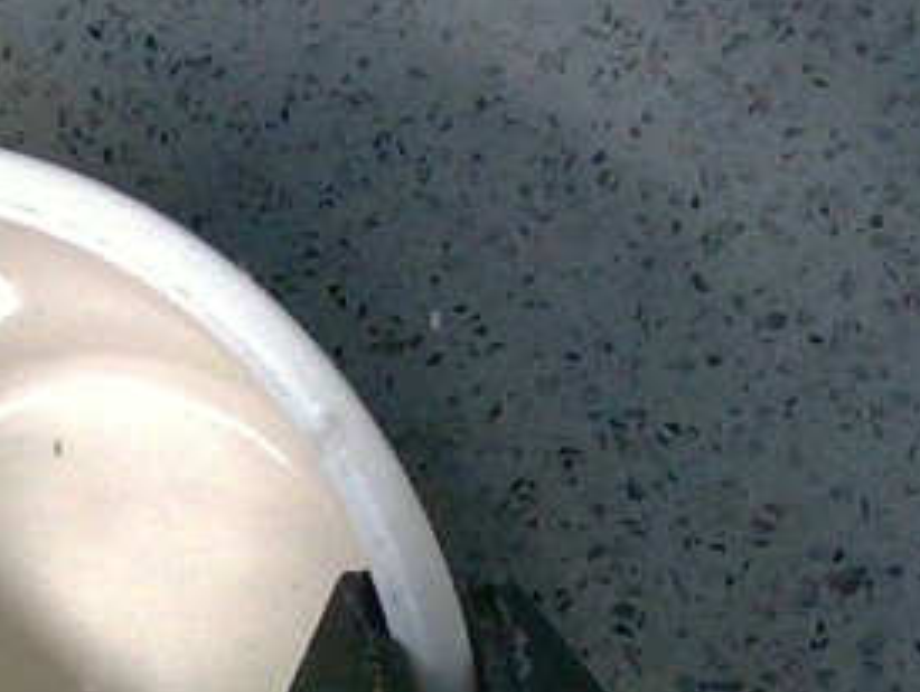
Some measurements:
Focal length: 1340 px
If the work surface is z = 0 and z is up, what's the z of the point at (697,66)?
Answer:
It's 0.0 in up.
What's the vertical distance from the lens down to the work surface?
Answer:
The camera is at 7.1 in.
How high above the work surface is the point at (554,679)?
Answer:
Its height is 3.6 in.
